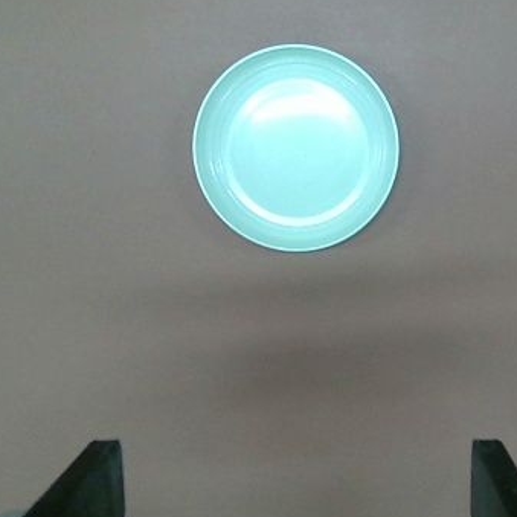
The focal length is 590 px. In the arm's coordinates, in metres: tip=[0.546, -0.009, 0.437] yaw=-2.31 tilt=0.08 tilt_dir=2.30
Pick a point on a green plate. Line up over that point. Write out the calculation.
Green plate: pixel (295, 139)
Going straight down, the gripper lands at: (329, 218)
Gap right in the image ≈ -0.032 m
Gap up in the image ≈ 0.078 m
Image right, in the arm's axes = (cos(yaw), sin(yaw)) = (cos(-2.31), sin(-2.31)) = (-0.674, -0.739)
Image up, in the arm's axes = (-sin(yaw), cos(yaw)) = (0.739, -0.674)
Move = gap right × image right + gap up × image up = -0.032 × (-0.674, -0.739) + 0.078 × (0.739, -0.674) = (0.079, -0.029) m
Goal = tip + move = (0.546, -0.009) + (0.079, -0.029) = (0.625, -0.038) m
Length of the move = √(0.079² + (-0.029)²) = 0.084 m
Lined up before moving (within 0.02 m)? 0.084 ≥ 0.02, so no
